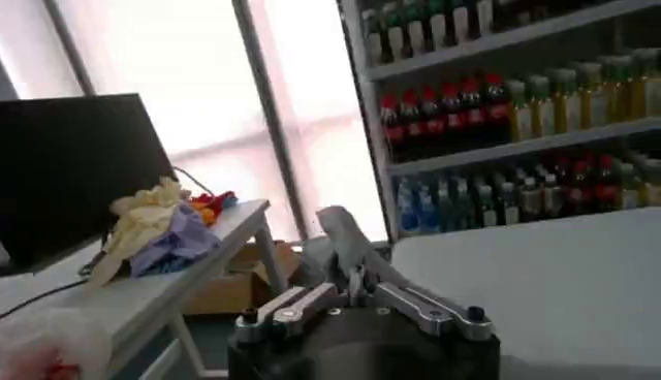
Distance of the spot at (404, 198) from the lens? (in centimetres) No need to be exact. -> 138 cm
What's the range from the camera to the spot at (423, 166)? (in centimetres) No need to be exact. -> 125 cm
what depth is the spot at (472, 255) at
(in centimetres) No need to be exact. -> 46 cm
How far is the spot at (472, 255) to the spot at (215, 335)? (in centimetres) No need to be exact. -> 168 cm
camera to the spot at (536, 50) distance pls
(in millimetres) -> 1374 mm
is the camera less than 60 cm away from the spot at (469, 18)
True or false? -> false
